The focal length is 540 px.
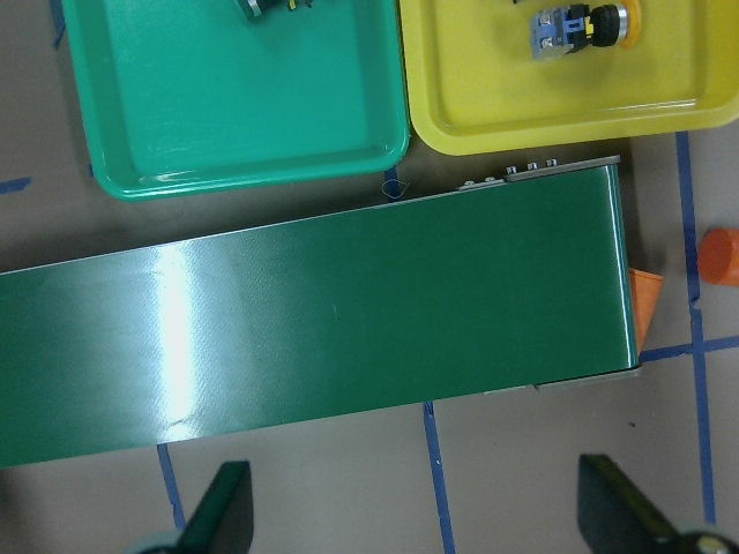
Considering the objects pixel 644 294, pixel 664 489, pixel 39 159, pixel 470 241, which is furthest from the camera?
pixel 664 489

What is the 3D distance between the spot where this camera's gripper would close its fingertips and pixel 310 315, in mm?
240

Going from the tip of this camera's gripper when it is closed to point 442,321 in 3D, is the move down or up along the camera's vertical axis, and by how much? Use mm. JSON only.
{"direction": "up", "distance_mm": 25}

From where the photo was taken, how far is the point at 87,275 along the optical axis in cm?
38.9

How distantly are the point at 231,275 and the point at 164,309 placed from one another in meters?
0.057

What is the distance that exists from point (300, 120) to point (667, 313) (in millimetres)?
348

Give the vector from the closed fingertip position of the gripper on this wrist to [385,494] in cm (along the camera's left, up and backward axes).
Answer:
(0.0, -14.0, -32.8)

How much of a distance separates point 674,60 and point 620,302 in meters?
0.202

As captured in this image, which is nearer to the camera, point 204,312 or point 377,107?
point 204,312

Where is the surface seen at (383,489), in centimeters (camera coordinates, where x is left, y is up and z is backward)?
(-1.1, -19.3, -48.7)

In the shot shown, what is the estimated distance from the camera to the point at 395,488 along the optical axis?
0.487 metres

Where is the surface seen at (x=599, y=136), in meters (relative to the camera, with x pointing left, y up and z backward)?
(-0.173, 0.107, -0.407)

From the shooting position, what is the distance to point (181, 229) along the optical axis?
1.489 ft

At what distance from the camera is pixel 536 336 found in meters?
0.389

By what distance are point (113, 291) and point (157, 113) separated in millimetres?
151

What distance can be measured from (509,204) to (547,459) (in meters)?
0.245

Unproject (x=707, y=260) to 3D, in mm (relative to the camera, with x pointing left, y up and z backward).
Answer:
(-274, 14, -438)

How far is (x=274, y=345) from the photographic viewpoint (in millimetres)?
396

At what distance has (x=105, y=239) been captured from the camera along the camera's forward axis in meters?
0.457

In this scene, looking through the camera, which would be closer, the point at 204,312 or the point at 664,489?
the point at 204,312

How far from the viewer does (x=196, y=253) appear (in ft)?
1.269

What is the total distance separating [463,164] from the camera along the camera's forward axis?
440 mm

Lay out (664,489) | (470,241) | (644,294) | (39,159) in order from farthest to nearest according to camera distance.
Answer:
(664,489), (39,159), (644,294), (470,241)

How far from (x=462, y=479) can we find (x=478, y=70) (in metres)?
0.352

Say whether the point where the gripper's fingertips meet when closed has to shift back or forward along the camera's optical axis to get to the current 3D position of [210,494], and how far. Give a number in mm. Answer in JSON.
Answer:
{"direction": "back", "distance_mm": 34}

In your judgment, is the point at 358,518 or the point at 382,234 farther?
the point at 358,518

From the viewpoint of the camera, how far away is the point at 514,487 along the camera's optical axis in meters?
0.485
